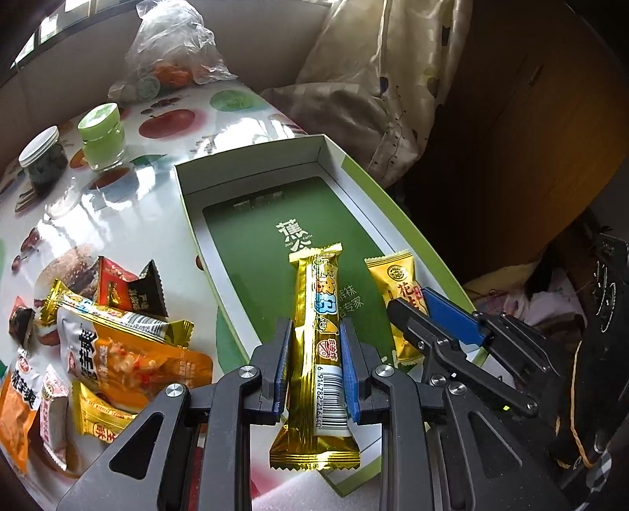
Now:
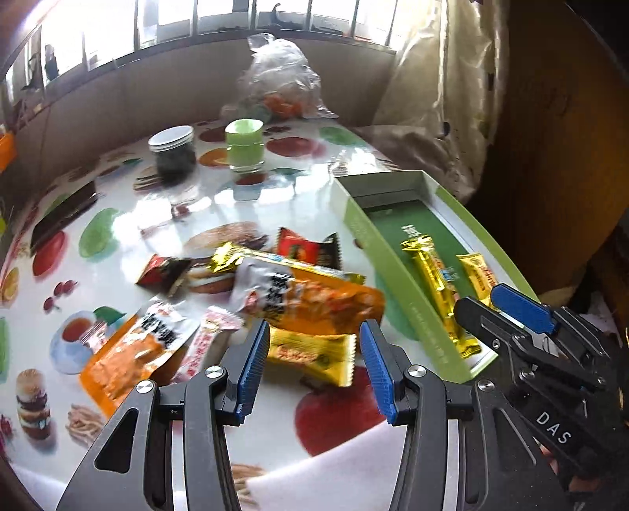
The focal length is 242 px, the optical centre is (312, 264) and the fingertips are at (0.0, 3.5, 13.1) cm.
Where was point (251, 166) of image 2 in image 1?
[109, 161]
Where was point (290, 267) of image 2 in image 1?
[93, 323]
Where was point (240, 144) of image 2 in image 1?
[93, 138]
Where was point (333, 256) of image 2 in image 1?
[151, 294]
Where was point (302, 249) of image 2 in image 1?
[115, 289]
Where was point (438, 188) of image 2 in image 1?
[345, 159]
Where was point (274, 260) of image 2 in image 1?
[82, 311]
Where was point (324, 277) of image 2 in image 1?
[129, 335]
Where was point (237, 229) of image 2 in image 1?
[75, 256]
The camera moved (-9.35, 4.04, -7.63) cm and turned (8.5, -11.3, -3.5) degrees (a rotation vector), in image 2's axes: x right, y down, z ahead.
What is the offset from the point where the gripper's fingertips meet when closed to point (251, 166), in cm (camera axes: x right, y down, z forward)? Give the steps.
Match in image 1: (109, 161)
Lens distortion: too large to triangulate
Estimated depth ≈ 30.8 cm
Right of the camera ≈ -8.5 cm
Down from the camera ≈ -13.6 cm
Offset = (right, down, depth) − fingertips = (-8.5, -13.6, 30.8) − (0.0, 3.5, 13.1) = (-8.5, -17.1, 17.7) cm
Would closing now pinch that exact spot? no
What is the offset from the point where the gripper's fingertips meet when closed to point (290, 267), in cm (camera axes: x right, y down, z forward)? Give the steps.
Match in image 1: (93, 323)
Lens distortion: too large to triangulate
Estimated depth ≈ 19.1 cm
Right of the camera = (x − centre x) × depth ÷ focal length = (290 − 312) × 19.1 ÷ 242 = -1.7 cm
Down from the camera = (y − centre y) × depth ÷ focal length = (267 − 264) × 19.1 ÷ 242 = 0.2 cm
Offset = (right, down, depth) − fingertips = (-1.7, 0.2, 19.1) − (0.0, 3.5, 13.1) = (-1.7, -3.3, 6.0) cm
Would closing now pinch that exact spot? no
